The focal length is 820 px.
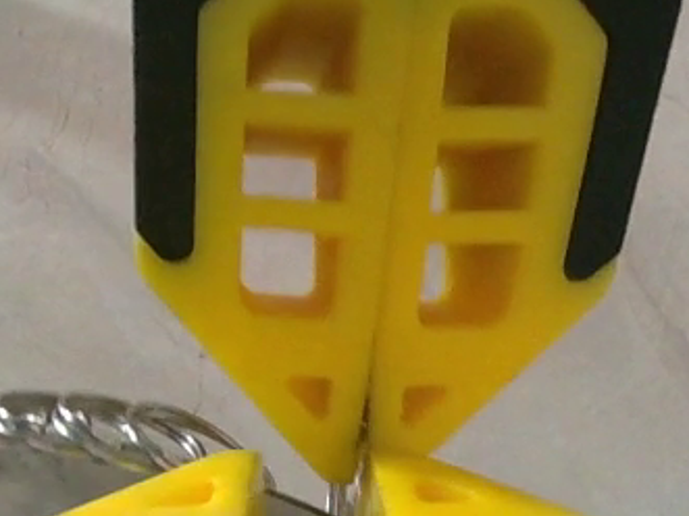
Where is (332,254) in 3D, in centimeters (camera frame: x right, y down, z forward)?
(-0.1, 0.0, 8.4)

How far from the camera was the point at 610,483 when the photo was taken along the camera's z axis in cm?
33.2

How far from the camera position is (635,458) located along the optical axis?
341 mm

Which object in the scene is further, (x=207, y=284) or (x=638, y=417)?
(x=638, y=417)

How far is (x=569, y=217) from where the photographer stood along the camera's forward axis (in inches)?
3.32

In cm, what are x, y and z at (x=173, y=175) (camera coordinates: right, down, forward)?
(-1.6, -0.8, 7.8)

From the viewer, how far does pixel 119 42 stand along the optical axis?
1.317 feet

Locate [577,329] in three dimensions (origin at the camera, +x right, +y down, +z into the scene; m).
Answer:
(0.102, 0.031, 0.369)

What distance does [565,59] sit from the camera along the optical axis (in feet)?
0.25

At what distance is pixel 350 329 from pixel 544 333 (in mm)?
21

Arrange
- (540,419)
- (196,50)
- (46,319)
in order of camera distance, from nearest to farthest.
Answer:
(196,50)
(46,319)
(540,419)

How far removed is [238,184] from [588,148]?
0.04 meters

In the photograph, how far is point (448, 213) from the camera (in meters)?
0.08

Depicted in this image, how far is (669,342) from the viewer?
376 mm

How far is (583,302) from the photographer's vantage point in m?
0.09

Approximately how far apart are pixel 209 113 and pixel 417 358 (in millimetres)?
35

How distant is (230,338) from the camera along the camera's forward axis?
8.6cm

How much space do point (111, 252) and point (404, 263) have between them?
0.27m

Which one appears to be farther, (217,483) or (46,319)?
(46,319)

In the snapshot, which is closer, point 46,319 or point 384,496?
point 384,496

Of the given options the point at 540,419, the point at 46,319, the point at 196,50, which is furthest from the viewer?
the point at 540,419

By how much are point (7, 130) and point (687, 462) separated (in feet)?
1.06
